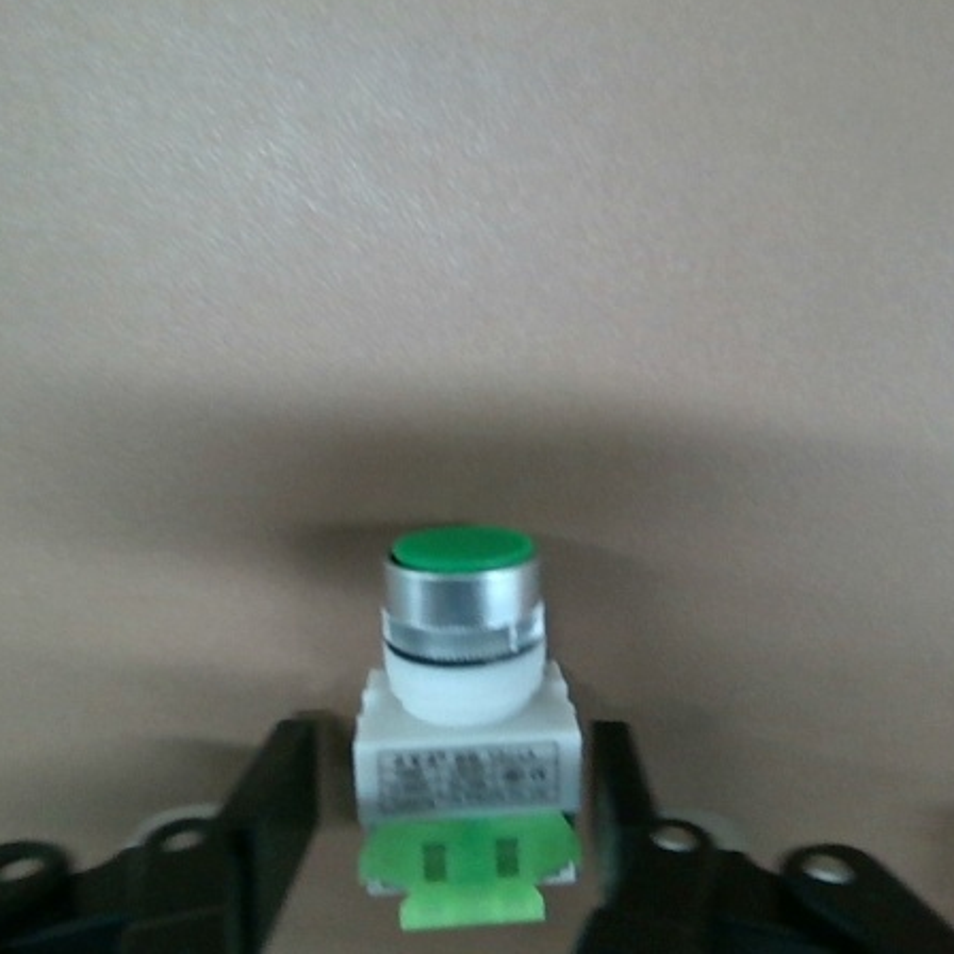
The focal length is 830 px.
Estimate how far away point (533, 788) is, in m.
0.13
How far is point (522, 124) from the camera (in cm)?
14.2
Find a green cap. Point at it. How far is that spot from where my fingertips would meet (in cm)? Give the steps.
Where the fingertips would meet: at (451, 764), depth ≈ 16.4 cm
Green cap: at (465, 550), depth ≈ 14.0 cm
Ahead = object depth - fingertip depth = 14.0 - 16.4 = -2.4 cm
Right of the fingertips ≈ 0.4 cm
Down from the fingertips ≈ -4.6 cm
Total distance = √(ahead² + right² + down²) = √((-2.4)² + 0.4² + (-4.6)²) = 5.2 cm
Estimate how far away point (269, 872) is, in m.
0.13
